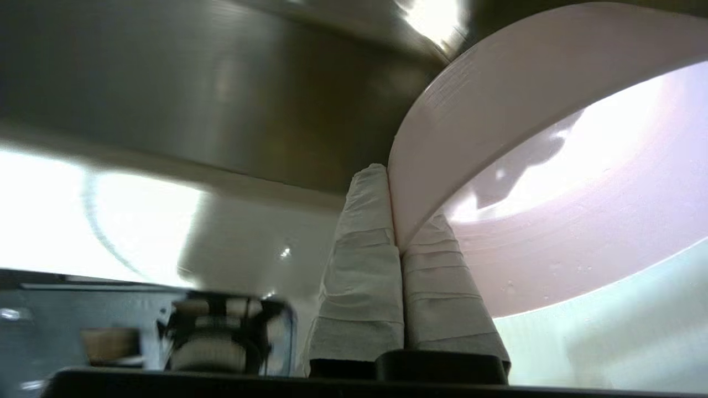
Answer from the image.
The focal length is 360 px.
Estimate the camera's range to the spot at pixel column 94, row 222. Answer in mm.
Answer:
Around 180 mm.
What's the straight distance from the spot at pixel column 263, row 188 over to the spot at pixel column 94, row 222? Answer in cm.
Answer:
Around 8.5 cm.
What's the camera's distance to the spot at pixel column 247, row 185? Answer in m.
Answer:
Around 0.190 m.
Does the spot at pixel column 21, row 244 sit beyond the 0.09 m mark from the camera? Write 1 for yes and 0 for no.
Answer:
1
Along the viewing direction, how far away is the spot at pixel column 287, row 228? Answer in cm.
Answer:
Around 20.0 cm.
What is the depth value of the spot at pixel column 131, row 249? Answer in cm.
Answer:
Around 19.6 cm.
